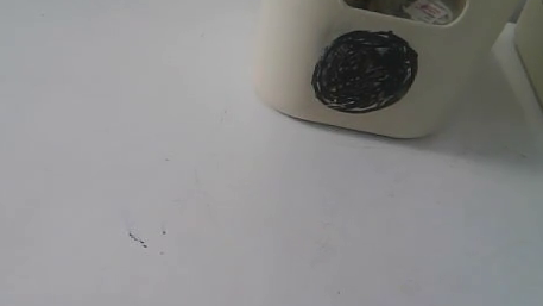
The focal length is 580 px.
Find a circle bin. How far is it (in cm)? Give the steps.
Location: (365, 70)
Edges: (258, 54), (485, 54)
Apparent size = 485 - 258 = 227 px
Physical size ≈ 13.8 cm
Depth = focal length × physical size / apparent size = 580 × 13.8 / 227 = 35.3 cm
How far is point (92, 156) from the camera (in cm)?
35.6
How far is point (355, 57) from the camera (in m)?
0.358
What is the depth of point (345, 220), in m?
0.351
